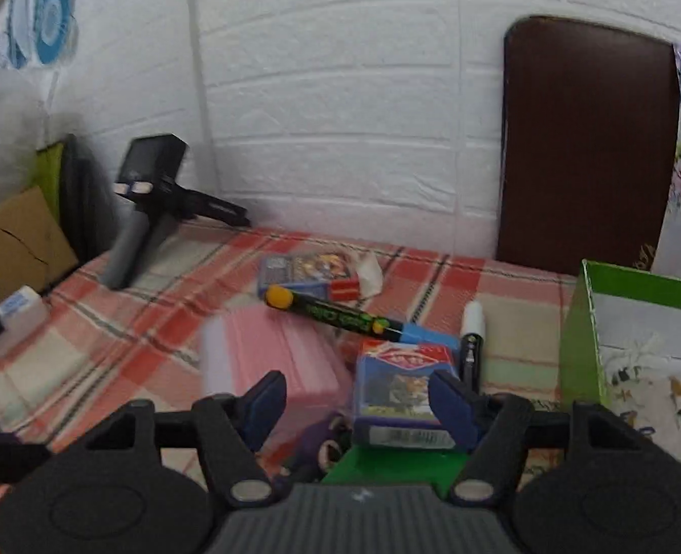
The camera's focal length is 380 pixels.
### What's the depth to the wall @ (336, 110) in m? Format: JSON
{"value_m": 0.388}

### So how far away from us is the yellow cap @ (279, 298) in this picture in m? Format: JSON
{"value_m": 0.255}

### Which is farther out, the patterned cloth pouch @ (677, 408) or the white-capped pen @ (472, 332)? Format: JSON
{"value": "white-capped pen"}

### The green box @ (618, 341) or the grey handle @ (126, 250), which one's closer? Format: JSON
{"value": "green box"}

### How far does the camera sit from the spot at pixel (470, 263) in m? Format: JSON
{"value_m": 0.368}

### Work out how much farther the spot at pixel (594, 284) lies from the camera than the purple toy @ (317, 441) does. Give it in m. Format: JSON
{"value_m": 0.031}

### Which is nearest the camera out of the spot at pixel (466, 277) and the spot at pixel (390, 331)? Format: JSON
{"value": "spot at pixel (390, 331)"}

